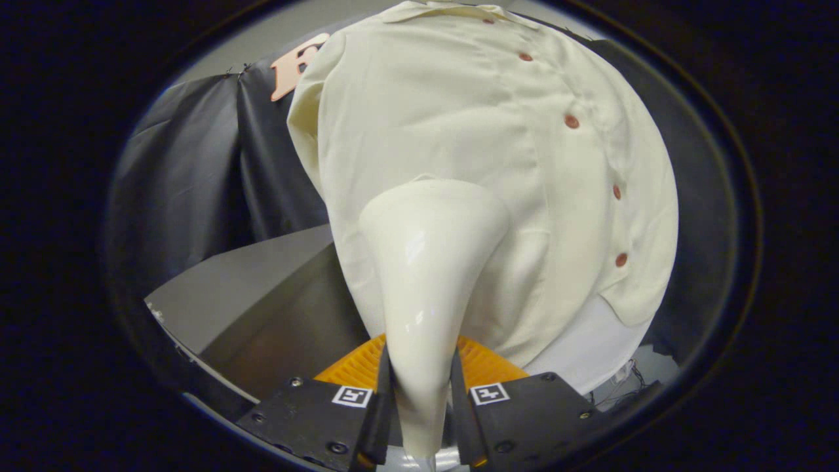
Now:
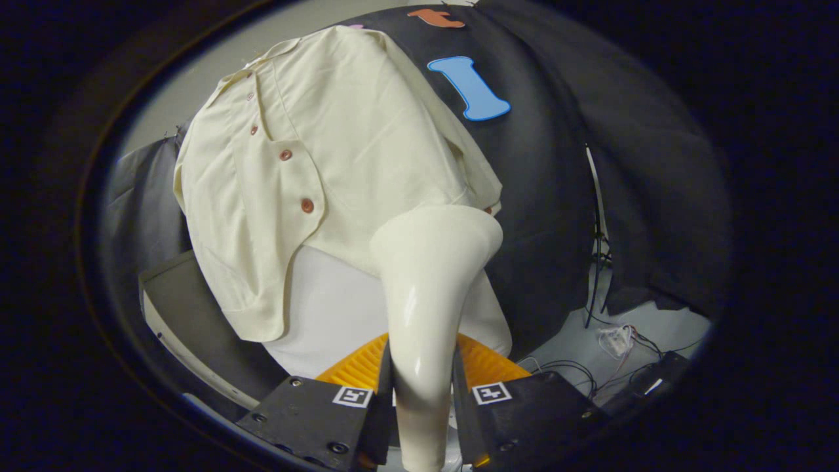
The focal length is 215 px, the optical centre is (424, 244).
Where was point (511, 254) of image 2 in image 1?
hidden
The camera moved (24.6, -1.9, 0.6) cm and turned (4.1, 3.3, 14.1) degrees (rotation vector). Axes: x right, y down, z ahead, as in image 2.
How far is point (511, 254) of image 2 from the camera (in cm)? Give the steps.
Same point in image 1: hidden, so can't triangulate
Depth ≈ 54.3 cm
